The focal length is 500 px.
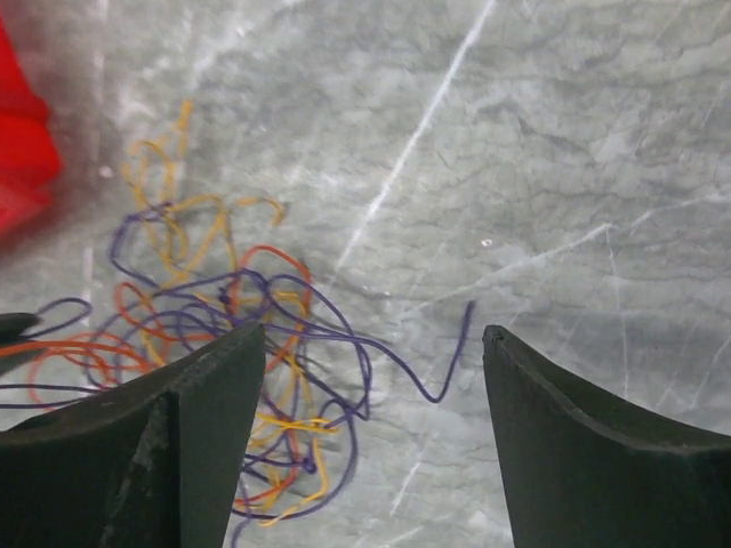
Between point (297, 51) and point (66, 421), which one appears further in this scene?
point (297, 51)

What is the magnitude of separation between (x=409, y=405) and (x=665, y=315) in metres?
0.110

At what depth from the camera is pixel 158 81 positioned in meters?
0.249

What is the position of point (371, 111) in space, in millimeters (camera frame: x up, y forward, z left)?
(70, 212, -3)

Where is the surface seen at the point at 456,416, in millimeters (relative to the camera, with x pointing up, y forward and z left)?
(-61, 212, -40)

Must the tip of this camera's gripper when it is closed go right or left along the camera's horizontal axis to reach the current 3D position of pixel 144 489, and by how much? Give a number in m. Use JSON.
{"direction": "left", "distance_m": 0.036}

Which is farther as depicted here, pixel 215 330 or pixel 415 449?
pixel 215 330

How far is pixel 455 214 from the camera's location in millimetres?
204

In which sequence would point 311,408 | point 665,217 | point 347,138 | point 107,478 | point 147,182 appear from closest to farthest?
1. point 107,478
2. point 665,217
3. point 347,138
4. point 311,408
5. point 147,182

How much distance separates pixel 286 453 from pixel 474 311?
11.9cm

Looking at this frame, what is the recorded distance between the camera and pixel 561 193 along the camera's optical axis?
0.616 ft

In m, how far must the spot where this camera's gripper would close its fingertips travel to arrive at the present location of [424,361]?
0.073

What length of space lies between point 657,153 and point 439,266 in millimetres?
92

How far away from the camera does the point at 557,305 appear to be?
0.193m

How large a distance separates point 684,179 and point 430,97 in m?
0.101

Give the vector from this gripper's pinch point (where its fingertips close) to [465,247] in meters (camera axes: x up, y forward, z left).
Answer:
(0.029, 0.054, -0.040)

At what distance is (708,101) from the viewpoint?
167 millimetres

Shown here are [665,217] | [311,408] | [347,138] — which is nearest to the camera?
[665,217]

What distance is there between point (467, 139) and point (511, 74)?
29 mm

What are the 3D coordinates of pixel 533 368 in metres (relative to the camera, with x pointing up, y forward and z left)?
(-0.020, 0.102, -0.035)

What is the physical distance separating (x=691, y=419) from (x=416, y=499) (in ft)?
0.390

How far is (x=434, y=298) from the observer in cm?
21.1

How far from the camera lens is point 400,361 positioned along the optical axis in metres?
0.219

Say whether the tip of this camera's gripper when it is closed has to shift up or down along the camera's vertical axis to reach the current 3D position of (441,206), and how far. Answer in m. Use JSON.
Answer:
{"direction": "up", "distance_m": 0.046}

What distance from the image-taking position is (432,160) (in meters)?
0.205

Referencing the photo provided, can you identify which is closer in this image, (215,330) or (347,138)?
(347,138)

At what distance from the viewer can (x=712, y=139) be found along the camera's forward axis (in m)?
0.168
